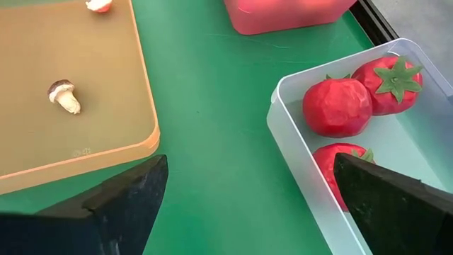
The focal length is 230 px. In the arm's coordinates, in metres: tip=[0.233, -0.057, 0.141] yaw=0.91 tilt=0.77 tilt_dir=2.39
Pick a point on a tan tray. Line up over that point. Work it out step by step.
Tan tray: at (68, 42)
Spot straight below the gripper: (223, 197)
Offset right in the image ≈ -0.194 m
Offset up in the image ≈ 0.178 m
Image right, in the arm's axes = (cos(yaw), sin(yaw)) = (cos(0.91), sin(0.91)) = (0.614, 0.790)
Image up, in the arm's axes = (-sin(yaw), cos(yaw)) = (-0.790, 0.614)
Move = offset right × image right + offset up × image up = -0.194 × (0.614, 0.790) + 0.178 × (-0.790, 0.614) = (-0.260, -0.044) m
Goal = tip + move = (0.233, -0.057) + (-0.260, -0.044) = (-0.027, -0.101) m
Length of the move = √((-0.260)² + (-0.044)²) = 0.264 m
Lined up before the move (within 0.02 m)? 0.264 ≥ 0.02, so no
